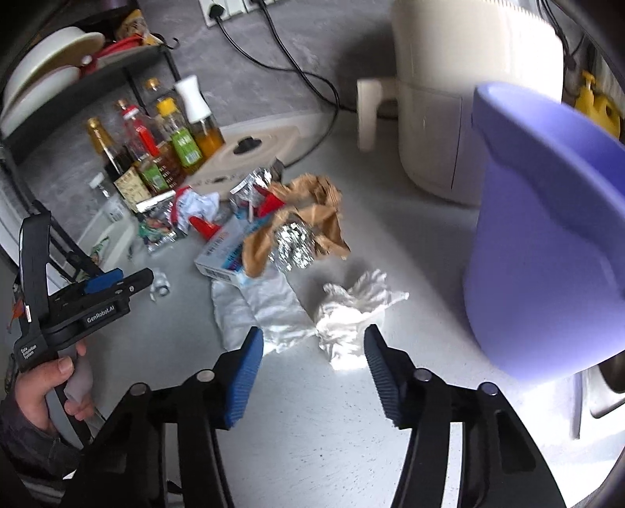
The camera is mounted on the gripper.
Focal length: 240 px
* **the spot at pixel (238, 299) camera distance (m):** 0.219
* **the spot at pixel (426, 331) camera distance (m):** 0.176
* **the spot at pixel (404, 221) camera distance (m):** 0.250
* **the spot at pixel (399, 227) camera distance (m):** 0.246
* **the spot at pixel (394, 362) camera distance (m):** 0.084
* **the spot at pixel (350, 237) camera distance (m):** 0.251
